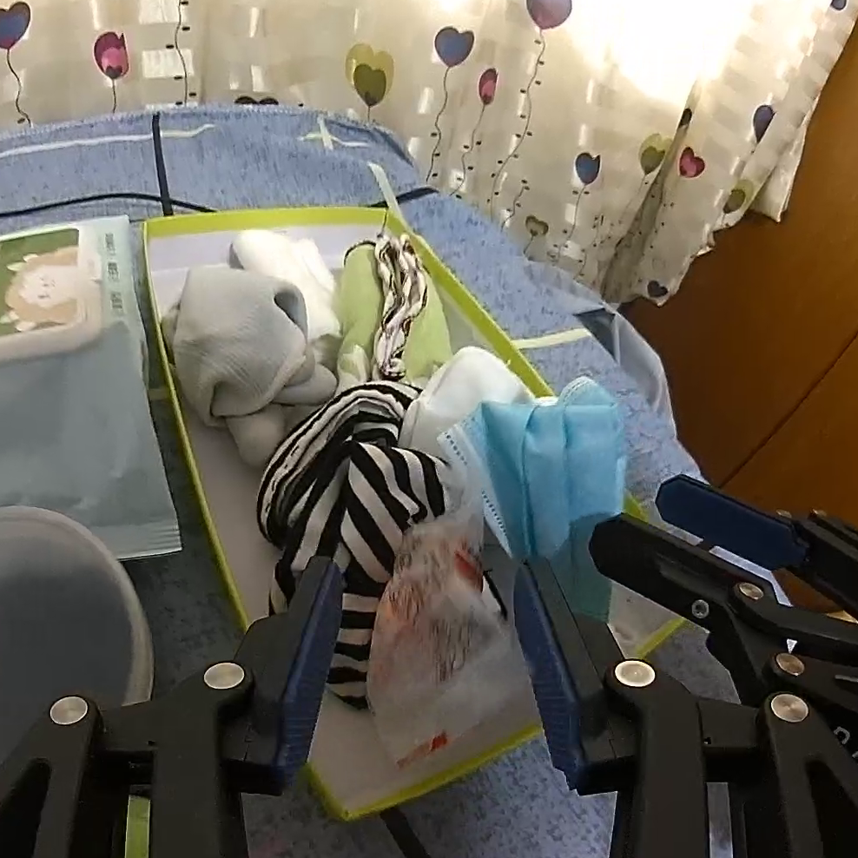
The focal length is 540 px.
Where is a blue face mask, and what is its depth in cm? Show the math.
Location: (549, 460)
Edge pixels: (500, 538), (624, 460)
Size in the image = sqrt((624 - 500)^2 + (538 - 460)^2) = 146 px
Physical size ≈ 4.3 cm
Depth = focal length * physical size / size in the image = 540 * 4.3 / 146 = 15.9 cm
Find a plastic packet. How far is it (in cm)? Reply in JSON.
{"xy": [443, 660], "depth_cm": 13.5}
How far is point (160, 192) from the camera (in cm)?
32.5
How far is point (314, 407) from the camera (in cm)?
19.4
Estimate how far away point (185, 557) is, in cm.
17.2
